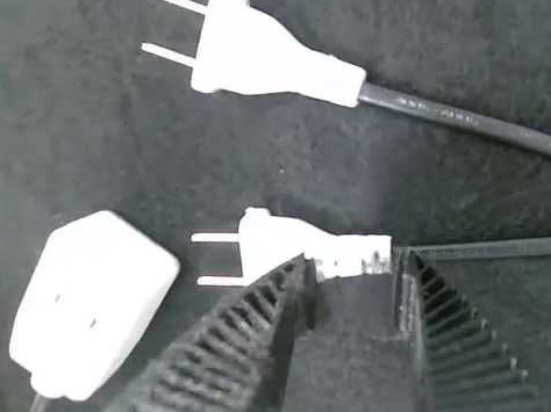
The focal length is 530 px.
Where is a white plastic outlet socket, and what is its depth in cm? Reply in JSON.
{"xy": [88, 297], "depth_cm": 14.4}
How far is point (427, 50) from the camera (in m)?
0.126
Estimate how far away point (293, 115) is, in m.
0.138
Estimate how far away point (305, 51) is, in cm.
13.0
